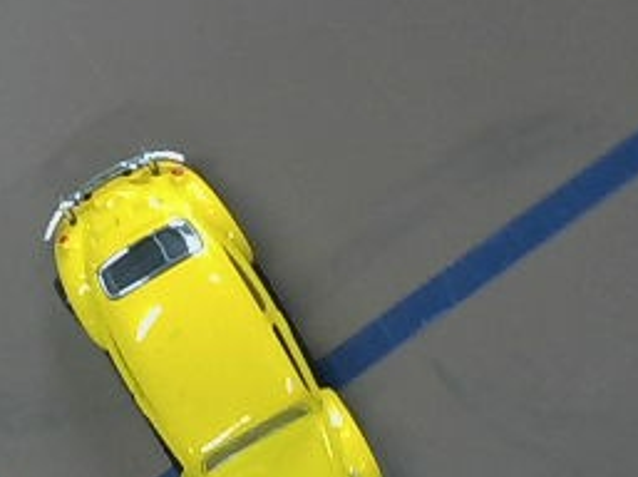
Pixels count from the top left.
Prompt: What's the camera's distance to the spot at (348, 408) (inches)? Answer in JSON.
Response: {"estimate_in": 12.4}

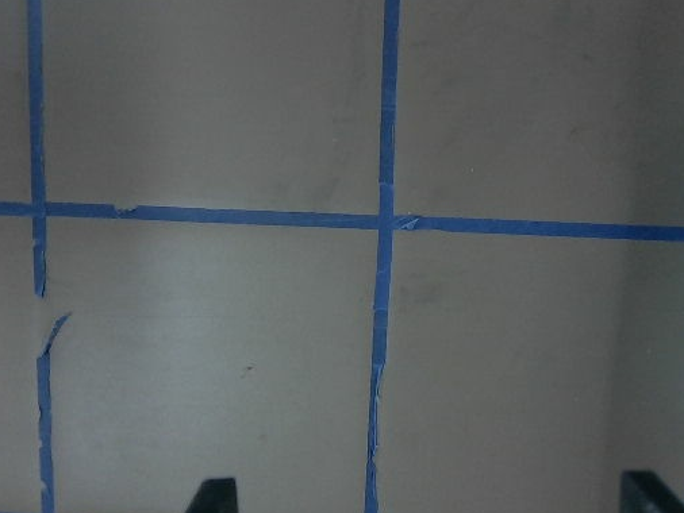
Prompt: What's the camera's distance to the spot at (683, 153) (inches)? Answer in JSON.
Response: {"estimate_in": 15.9}

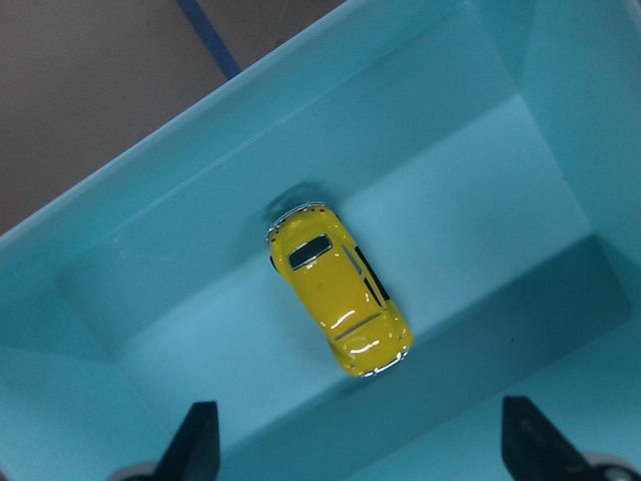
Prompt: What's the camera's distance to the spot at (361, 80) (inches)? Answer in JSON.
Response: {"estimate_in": 10.4}

